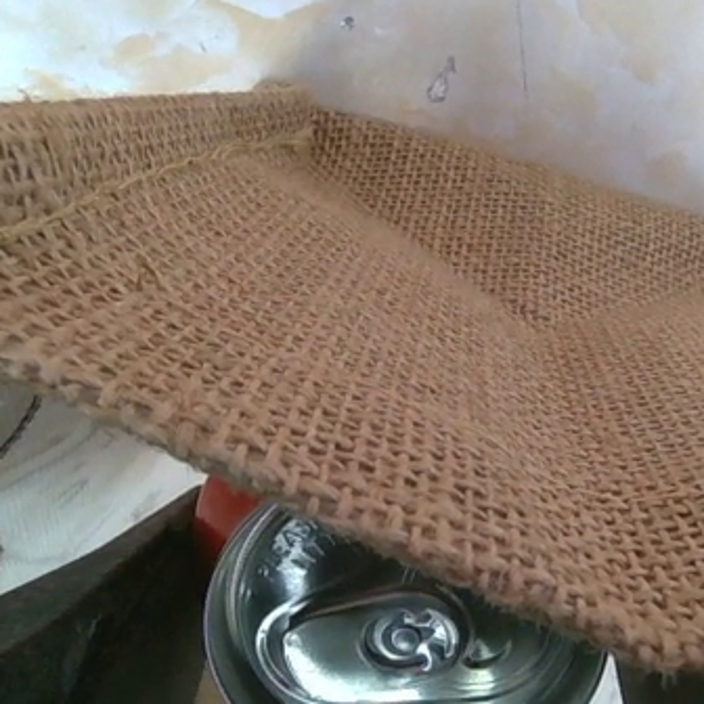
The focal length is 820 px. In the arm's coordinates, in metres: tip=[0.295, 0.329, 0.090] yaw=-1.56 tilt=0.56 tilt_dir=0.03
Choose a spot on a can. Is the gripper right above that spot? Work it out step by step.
Can: at (382, 677)
Going straight down, the gripper lands at: (415, 504)
Gap right in the picture ~ -0.003 m
Gap up in the picture ~ -0.007 m
Picture right, in the arm's axes = (cos(yaw), sin(yaw)) = (cos(-1.56), sin(-1.56)) = (0.011, -1.000)
Picture up, in the arm's axes = (-sin(yaw), cos(yaw)) = (1.000, 0.011)
Move = gap right * picture right + gap up * picture up = -0.003 * (0.011, -1.000) + (-0.007) * (1.000, 0.011) = (-0.007, 0.003) m
Target = tip + move = (0.295, 0.329) + (-0.007, 0.003) = (0.288, 0.332) m
Distance to move = sqrt((-0.007)**2 + 0.003**2) = 0.008 m
Lined up (within 0.02 m)? 0.008 < 0.02, so yes
